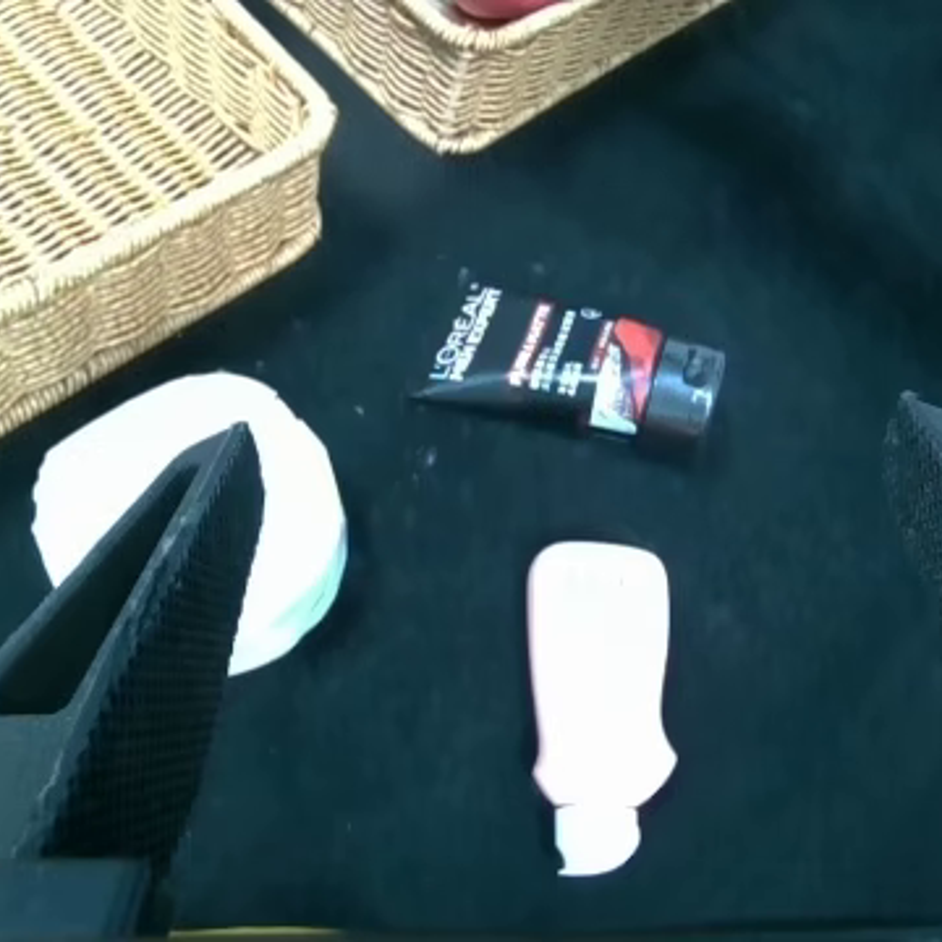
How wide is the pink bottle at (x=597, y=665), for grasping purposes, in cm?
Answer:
~4.7 cm
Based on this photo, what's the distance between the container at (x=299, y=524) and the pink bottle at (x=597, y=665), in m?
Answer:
~0.117 m
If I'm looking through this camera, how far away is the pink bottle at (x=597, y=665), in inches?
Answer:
~11.9 in
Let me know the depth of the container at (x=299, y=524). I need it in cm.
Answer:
~29.1 cm
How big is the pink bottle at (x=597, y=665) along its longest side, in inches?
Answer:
~4.5 in
